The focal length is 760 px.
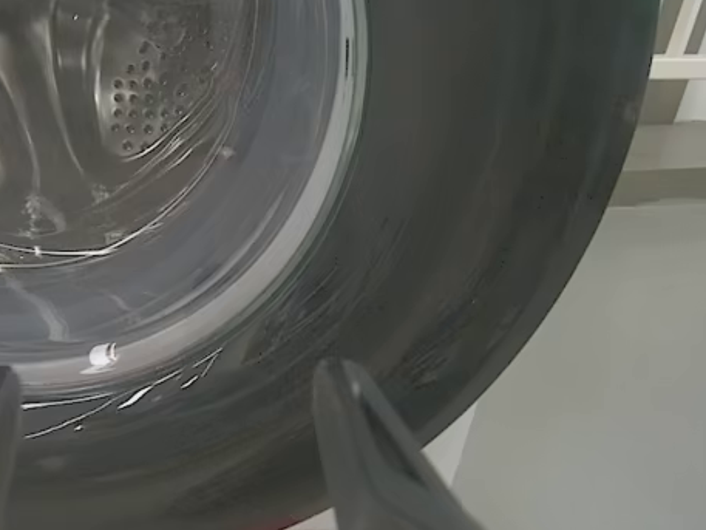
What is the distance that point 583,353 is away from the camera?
1.094m

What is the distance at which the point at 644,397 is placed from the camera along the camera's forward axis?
3.385 feet

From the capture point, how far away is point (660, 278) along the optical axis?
1.352 meters

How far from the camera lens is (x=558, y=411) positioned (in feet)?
3.152

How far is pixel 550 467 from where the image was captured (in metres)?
0.862

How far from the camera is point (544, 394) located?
3.225ft

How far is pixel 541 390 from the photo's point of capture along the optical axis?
0.993 meters

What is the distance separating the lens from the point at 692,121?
1.588 meters

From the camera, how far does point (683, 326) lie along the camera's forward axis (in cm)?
122.7
